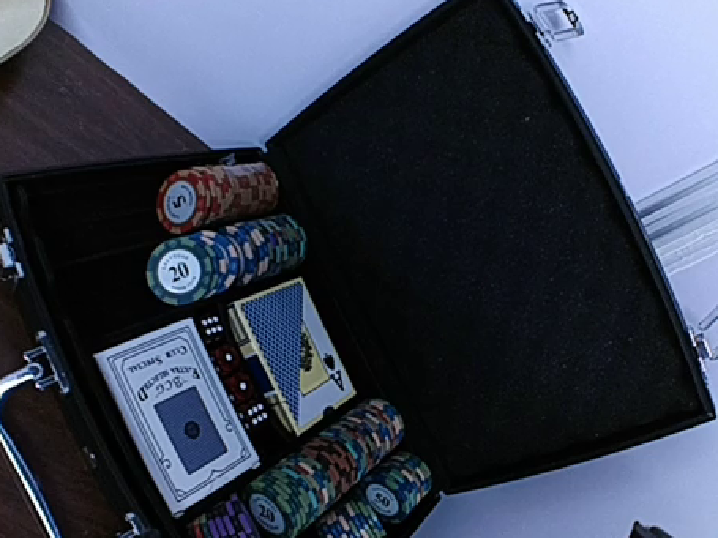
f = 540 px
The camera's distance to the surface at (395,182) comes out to 0.350 meters.
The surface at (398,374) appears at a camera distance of 0.379 meters.
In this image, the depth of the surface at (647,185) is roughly 0.379 meters.
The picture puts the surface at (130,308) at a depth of 0.279 meters.
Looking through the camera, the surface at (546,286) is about 0.313 meters away.
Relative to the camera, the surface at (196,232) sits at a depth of 0.318 meters.
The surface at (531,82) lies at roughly 0.288 meters from the camera.
